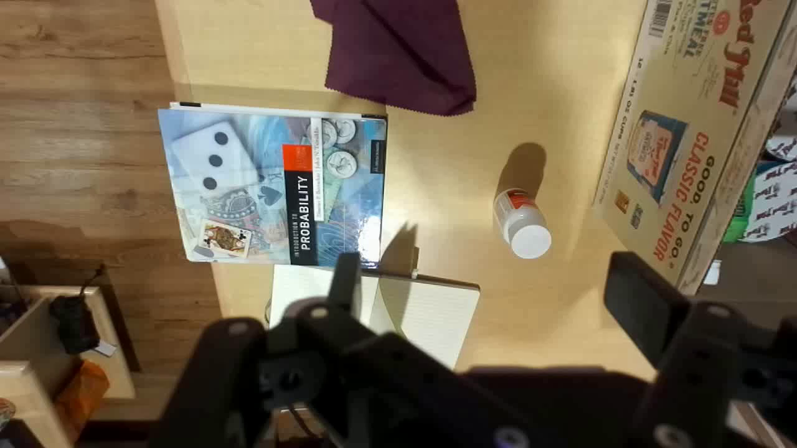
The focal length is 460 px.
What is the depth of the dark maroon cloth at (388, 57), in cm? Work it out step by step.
Physical size ~ 14.8 cm
Opposite edges: (329, 57), (469, 57)
Size in the image = 469 - 329 = 140 px
Distance from the camera = focal length * physical size / size in the image = 460 * 14.8 / 140 = 48.6 cm
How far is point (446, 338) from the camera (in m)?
0.679
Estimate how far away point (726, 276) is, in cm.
54.7
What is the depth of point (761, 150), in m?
0.320
